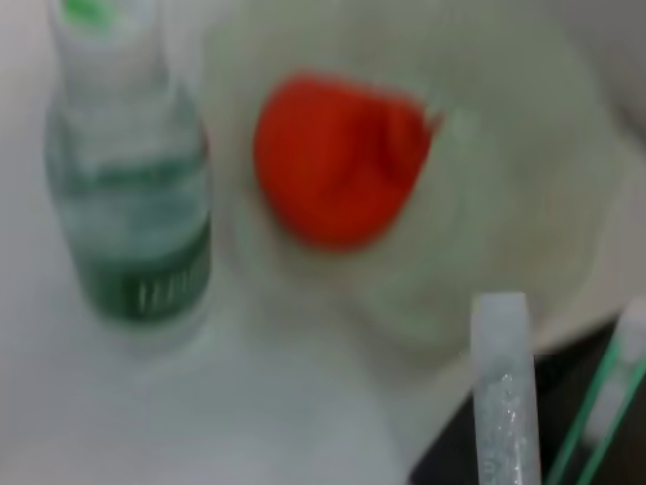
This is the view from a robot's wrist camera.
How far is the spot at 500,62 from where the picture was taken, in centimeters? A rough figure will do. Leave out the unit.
44

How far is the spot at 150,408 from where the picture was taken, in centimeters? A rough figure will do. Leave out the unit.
36

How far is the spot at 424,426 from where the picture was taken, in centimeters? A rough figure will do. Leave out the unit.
37

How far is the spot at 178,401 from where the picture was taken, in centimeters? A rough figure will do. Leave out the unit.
36

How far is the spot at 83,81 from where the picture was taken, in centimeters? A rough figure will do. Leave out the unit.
24

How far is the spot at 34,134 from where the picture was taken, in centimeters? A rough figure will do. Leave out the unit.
43

